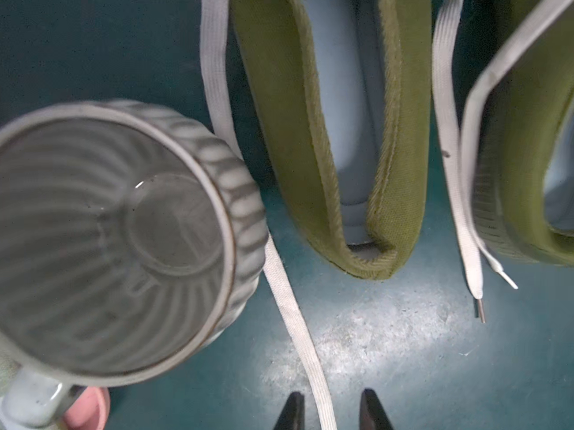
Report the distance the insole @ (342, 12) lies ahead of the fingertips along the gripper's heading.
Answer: Roughly 13.2 centimetres.
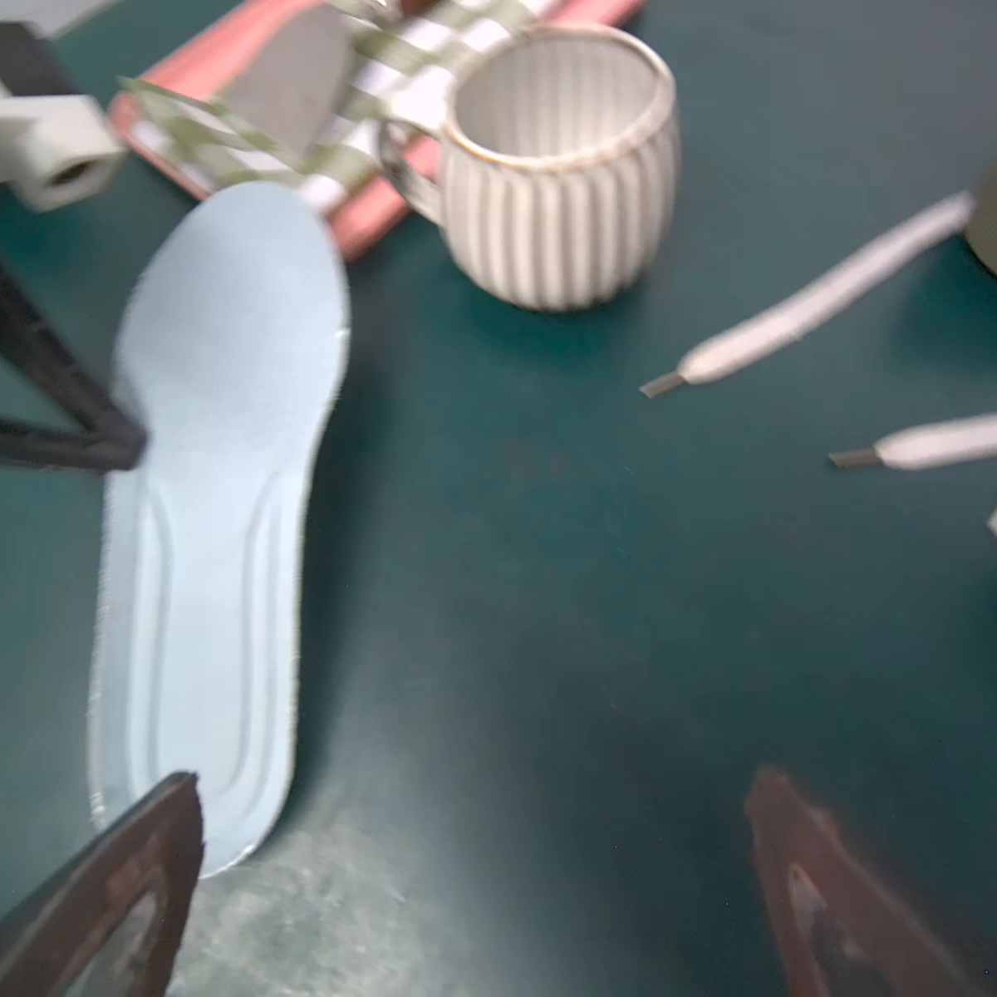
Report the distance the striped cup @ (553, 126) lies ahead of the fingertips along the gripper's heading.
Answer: Roughly 23.2 centimetres.
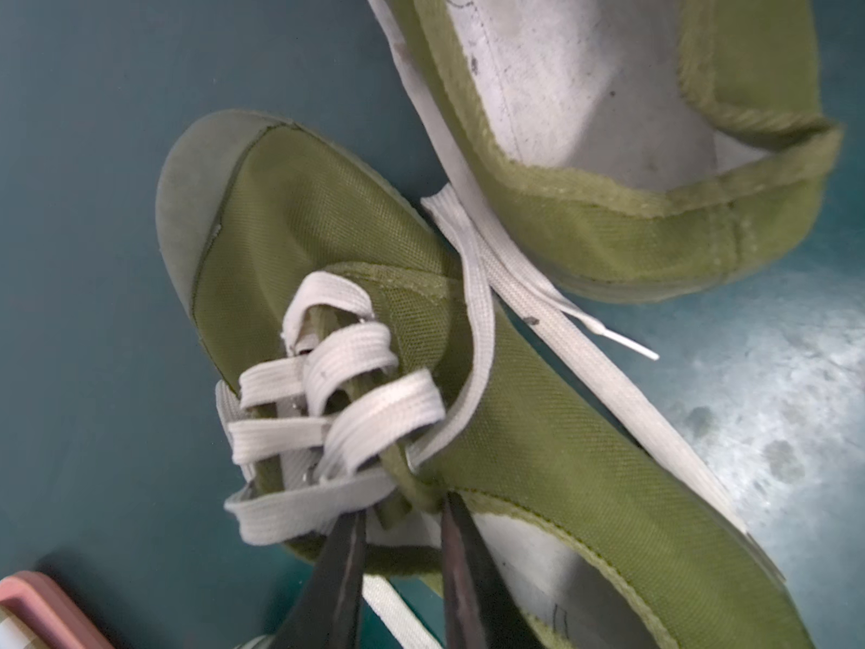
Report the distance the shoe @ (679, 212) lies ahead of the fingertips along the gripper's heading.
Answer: Roughly 1.7 centimetres.
